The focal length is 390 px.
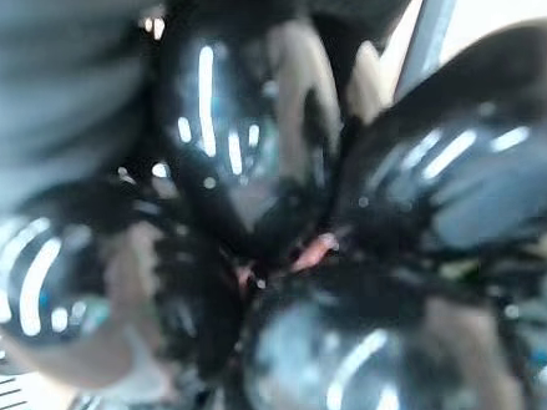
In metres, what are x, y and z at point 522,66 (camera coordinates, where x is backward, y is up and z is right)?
(-0.059, 0.018, 0.033)

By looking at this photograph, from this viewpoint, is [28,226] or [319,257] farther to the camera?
[319,257]

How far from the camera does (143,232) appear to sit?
0.194ft

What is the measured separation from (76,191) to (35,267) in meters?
0.01

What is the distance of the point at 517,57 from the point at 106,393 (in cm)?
7.9

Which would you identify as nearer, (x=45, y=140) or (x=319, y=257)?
(x=45, y=140)

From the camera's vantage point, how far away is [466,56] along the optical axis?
0.07m

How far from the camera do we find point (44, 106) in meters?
0.05

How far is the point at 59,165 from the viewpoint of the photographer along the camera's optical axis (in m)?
0.06

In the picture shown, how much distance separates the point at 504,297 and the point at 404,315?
21 mm

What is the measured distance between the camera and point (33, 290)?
0.05 metres

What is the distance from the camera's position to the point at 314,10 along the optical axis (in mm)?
85

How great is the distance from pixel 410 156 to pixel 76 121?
0.05 metres

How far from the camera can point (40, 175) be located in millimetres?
57

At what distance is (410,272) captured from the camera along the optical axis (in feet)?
0.20

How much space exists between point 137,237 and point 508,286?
5.7cm

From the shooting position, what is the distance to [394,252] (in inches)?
2.66

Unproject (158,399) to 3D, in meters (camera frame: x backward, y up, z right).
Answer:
(-0.065, -0.034, -0.020)

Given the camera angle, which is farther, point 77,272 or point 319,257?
point 319,257

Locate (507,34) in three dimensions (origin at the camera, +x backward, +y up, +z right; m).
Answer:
(-0.063, 0.024, 0.033)
